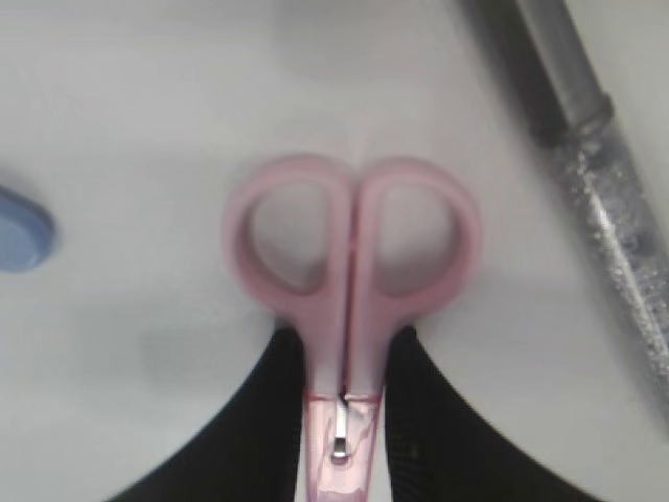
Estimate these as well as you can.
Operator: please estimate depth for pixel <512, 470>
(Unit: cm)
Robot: 6.7 centimetres
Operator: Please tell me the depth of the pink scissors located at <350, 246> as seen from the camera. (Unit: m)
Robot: 0.103 metres
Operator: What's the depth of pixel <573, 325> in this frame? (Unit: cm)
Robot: 10.7 centimetres
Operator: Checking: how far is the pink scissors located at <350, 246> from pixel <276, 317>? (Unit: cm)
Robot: 2.2 centimetres
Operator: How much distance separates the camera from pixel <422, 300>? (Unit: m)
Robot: 0.107 metres
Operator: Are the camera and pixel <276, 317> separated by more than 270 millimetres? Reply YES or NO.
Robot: NO
